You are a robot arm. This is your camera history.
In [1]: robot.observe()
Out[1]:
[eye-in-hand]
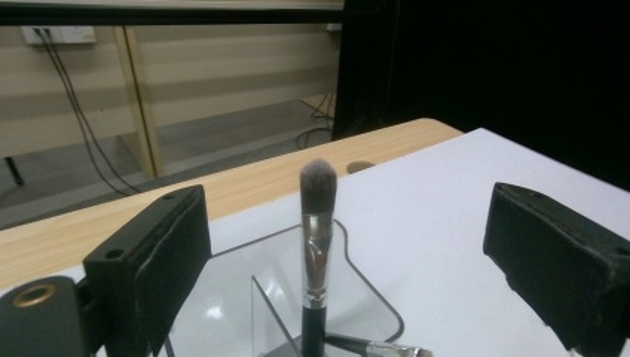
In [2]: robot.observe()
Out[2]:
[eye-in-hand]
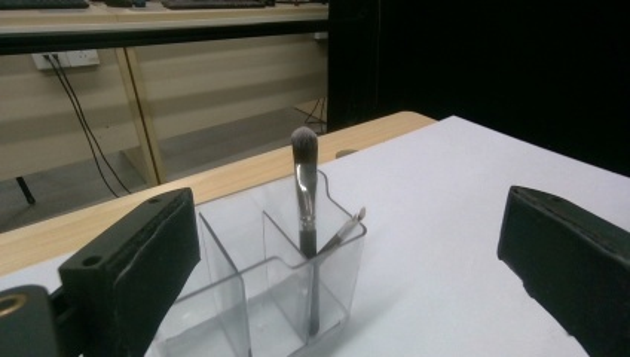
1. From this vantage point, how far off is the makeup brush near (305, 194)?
0.214 m.
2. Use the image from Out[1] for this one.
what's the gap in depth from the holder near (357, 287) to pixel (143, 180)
1.262 m.
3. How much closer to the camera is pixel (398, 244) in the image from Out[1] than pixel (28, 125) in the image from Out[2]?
0.752 m.
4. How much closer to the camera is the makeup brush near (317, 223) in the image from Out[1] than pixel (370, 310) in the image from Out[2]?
0.102 m.
